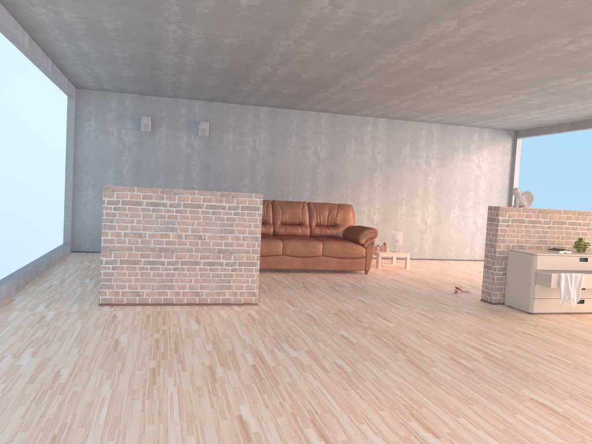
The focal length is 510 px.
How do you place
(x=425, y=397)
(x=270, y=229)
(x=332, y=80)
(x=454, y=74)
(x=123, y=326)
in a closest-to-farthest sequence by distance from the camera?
(x=425, y=397), (x=123, y=326), (x=454, y=74), (x=332, y=80), (x=270, y=229)

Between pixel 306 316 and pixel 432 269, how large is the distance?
4.10m

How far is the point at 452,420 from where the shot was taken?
2.53 meters

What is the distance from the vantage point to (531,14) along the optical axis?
3.73m

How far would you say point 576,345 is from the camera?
405 centimetres

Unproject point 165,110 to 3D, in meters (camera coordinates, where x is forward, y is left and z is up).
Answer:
(8.04, 2.05, 1.74)

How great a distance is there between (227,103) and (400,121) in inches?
120

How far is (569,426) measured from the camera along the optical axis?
8.33 ft

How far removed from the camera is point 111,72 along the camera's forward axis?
6446 mm

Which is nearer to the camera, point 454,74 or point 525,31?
point 525,31

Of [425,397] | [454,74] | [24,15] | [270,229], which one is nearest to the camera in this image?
[425,397]

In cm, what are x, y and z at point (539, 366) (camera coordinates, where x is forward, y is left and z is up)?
(346, -164, -98)

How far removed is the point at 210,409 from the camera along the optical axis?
8.22ft

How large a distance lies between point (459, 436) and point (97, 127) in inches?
278

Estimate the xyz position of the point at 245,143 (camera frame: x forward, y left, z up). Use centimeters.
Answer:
(838, 83, 129)

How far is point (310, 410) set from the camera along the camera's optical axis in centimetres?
256

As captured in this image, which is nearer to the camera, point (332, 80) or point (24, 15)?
point (24, 15)

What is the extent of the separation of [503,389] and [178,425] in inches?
73.8

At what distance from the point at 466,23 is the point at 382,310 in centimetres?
262

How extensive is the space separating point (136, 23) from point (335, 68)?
2166mm

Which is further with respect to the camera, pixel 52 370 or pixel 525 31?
pixel 525 31

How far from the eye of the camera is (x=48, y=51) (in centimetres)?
558

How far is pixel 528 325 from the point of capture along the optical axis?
15.3 ft
